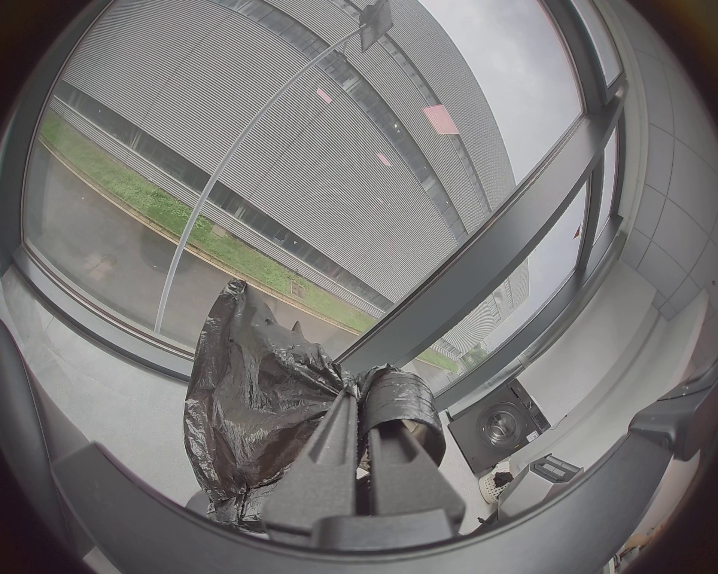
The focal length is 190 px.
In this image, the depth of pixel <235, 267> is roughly 45 cm.
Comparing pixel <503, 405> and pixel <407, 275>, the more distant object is pixel <503, 405>.
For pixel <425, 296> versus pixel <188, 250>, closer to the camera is pixel <188, 250>.
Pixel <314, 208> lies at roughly 44 cm from the camera.
